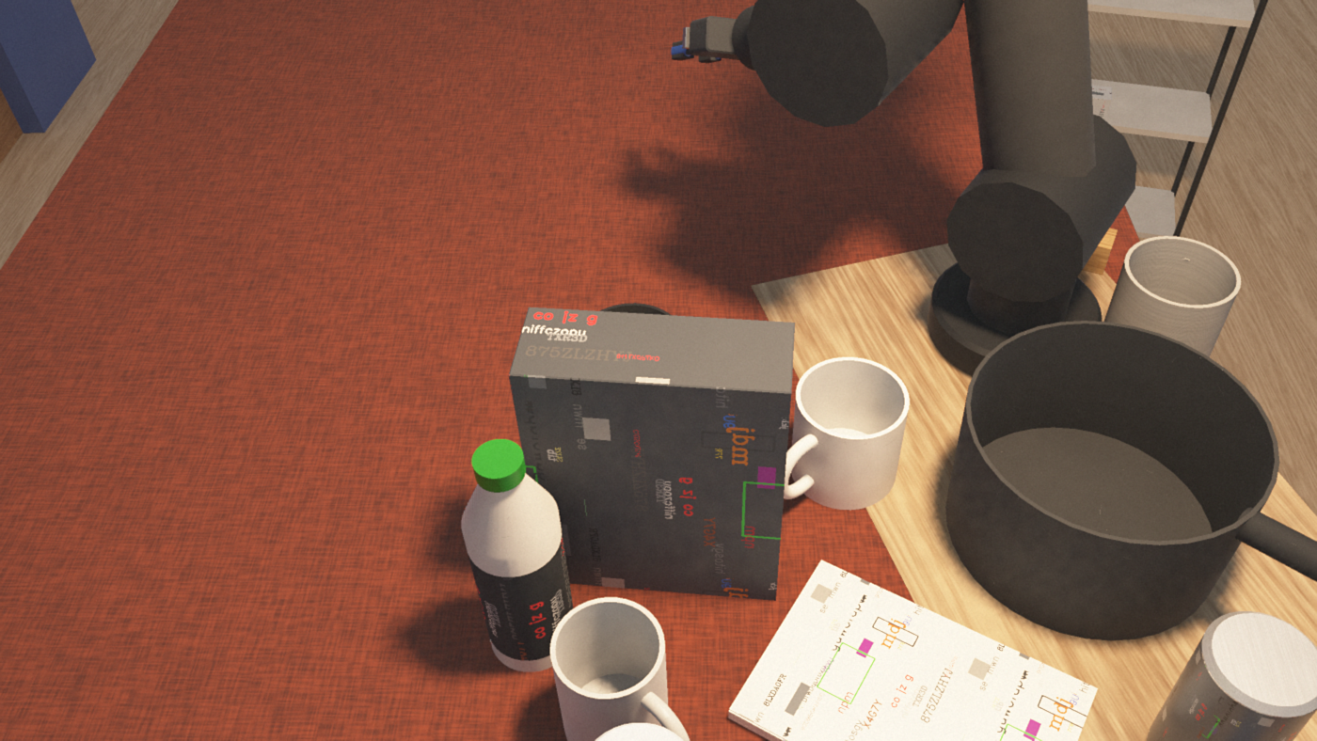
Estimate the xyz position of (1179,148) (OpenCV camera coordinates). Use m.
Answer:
(1.158, -0.495, 2.537)

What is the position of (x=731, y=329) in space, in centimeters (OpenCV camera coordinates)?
(4.4, -2.5, 69.4)

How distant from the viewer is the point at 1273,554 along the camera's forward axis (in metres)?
0.697

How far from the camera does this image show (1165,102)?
2220 millimetres

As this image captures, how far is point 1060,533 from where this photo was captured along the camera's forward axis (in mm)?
716

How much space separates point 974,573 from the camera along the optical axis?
81.4 cm

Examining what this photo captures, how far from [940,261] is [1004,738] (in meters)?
0.479

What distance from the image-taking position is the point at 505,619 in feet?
2.402

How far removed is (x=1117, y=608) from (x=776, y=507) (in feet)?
0.776

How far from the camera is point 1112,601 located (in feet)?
2.442

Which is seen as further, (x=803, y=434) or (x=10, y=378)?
(x=10, y=378)

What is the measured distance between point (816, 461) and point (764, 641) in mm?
138

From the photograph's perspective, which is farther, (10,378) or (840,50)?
(10,378)

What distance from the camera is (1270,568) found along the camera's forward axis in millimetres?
816

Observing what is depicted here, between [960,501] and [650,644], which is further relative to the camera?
[960,501]

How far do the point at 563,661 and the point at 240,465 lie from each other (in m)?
0.356

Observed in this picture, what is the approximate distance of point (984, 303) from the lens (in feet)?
3.085
